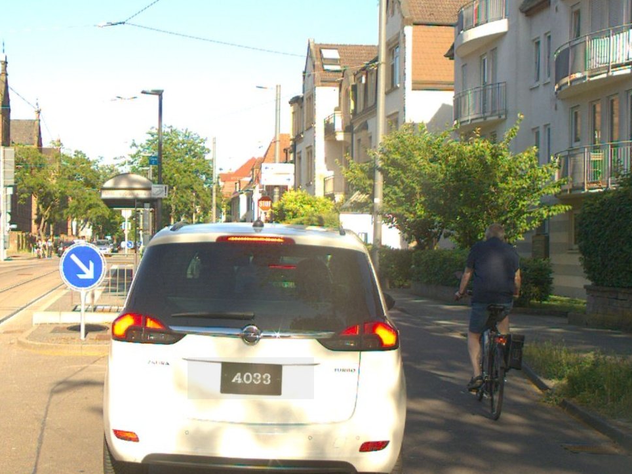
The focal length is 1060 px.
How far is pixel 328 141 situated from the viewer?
67.6m

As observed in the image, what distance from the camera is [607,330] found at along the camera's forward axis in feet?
59.6

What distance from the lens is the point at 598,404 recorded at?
10.6 meters

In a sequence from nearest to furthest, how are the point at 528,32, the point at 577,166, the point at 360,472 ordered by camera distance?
the point at 360,472 → the point at 577,166 → the point at 528,32

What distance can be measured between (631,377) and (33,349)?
784cm

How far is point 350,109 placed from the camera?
6460 centimetres

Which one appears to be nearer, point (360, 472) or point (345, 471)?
point (345, 471)

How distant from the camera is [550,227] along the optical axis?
34262 mm

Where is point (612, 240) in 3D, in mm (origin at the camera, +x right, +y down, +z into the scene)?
(5042, 51, 18709)

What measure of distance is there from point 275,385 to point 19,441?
117 inches

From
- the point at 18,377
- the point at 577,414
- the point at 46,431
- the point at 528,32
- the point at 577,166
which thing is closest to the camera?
the point at 46,431

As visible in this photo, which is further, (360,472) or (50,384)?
(50,384)

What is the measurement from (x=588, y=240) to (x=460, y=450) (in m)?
11.9

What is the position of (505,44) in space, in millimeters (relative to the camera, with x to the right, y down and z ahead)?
(6335, -6183, 36537)

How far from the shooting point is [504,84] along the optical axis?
120ft

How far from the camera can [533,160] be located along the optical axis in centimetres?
2904

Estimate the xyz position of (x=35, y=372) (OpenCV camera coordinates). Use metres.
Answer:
(-3.25, 1.51, 12.03)

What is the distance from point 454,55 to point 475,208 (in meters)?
14.4

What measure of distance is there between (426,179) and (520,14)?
26.3 ft

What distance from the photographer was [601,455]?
27.7 ft

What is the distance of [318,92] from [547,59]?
34.0 metres

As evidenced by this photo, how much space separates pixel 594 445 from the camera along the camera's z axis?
9036 mm

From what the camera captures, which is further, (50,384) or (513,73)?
(513,73)
